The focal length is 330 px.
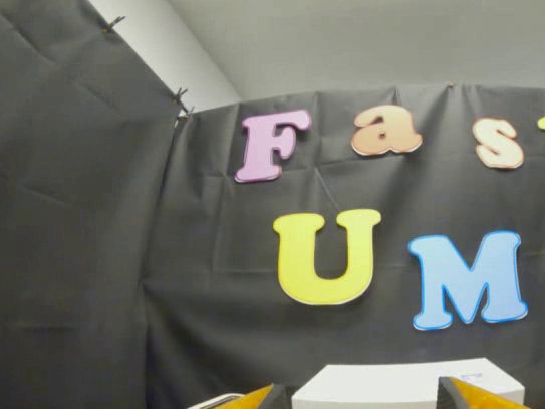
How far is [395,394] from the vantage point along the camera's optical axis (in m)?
0.439

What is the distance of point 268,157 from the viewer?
1.228 metres

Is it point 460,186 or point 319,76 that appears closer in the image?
point 460,186

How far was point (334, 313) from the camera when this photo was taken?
0.876m

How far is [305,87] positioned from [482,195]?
7.566 feet

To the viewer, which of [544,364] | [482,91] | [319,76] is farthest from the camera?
[319,76]

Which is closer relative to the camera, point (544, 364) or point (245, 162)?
point (544, 364)

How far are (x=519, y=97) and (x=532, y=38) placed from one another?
125.4 cm

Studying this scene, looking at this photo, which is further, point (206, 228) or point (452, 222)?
point (206, 228)

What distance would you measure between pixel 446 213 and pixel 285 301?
1.943 feet

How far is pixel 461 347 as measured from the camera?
2.302ft

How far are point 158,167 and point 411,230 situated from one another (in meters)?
1.032

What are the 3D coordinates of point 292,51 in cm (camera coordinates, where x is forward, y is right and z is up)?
(243.8, 8.5, 145.9)

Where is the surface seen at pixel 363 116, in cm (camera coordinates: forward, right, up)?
(117.7, 33.7, 39.9)

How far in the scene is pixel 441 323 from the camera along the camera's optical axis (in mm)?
755

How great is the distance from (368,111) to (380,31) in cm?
146.1

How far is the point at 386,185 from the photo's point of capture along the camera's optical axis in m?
1.005

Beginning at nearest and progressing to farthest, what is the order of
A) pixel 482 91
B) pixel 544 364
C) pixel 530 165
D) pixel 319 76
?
pixel 544 364, pixel 530 165, pixel 482 91, pixel 319 76

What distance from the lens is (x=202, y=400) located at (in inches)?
34.87

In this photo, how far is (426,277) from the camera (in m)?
0.827

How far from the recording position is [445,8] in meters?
1.632

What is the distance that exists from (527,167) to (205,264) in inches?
47.23

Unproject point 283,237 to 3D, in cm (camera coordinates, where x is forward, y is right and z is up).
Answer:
(102.8, 3.4, -12.0)
